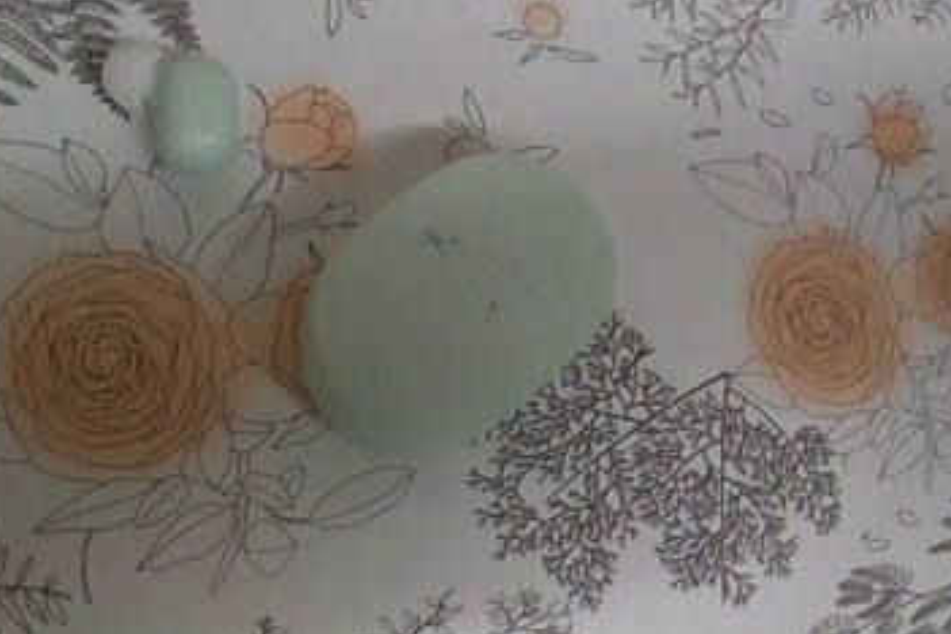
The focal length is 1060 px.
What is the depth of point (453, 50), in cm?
21.4
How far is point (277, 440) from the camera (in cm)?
18.8
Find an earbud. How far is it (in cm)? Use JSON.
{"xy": [182, 93], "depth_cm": 18.3}
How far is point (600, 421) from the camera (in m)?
0.210
